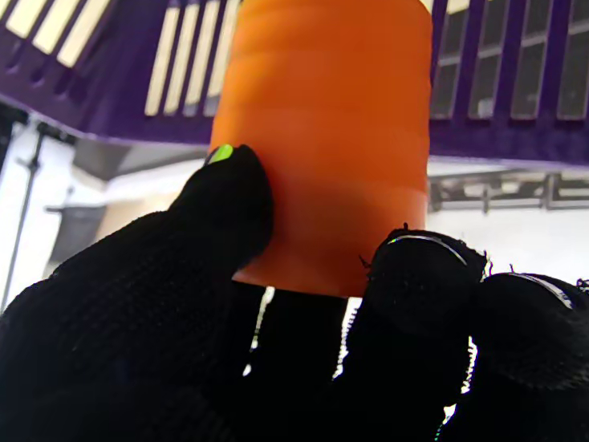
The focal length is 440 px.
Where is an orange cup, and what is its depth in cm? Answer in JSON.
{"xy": [330, 123], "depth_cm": 11.8}
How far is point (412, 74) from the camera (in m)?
0.128
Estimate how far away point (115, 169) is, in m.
0.941
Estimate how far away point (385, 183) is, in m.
0.119
